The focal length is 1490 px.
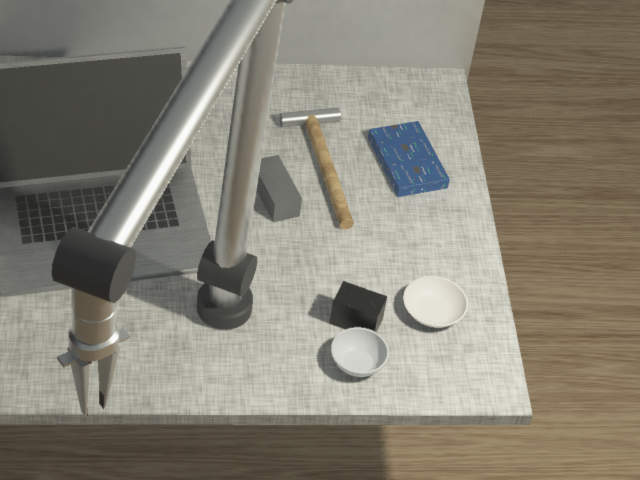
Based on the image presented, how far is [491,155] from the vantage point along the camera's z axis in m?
3.63

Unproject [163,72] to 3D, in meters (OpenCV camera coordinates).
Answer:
(-0.267, -0.286, 2.540)

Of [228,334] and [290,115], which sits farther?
[290,115]

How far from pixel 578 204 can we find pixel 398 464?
89.8 centimetres

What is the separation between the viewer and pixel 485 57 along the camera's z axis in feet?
12.75

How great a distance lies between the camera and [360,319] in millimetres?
2388

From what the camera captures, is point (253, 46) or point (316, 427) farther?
point (316, 427)

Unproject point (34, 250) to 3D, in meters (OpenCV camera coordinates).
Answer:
(-0.472, 0.017, 2.456)

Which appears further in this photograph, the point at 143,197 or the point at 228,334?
the point at 228,334

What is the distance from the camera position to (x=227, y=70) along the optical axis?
6.226 feet

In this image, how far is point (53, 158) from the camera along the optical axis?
2549 mm

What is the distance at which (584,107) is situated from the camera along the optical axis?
3789mm

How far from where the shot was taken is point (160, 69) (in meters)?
2.54

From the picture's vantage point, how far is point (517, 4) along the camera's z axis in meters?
4.05

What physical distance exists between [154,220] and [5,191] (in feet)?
0.86

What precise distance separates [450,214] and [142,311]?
0.58 meters

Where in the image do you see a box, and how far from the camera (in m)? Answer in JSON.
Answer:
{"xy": [408, 159], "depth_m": 2.669}

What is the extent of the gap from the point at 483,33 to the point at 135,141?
1.61m

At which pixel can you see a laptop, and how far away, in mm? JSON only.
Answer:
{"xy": [82, 159], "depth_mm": 2563}
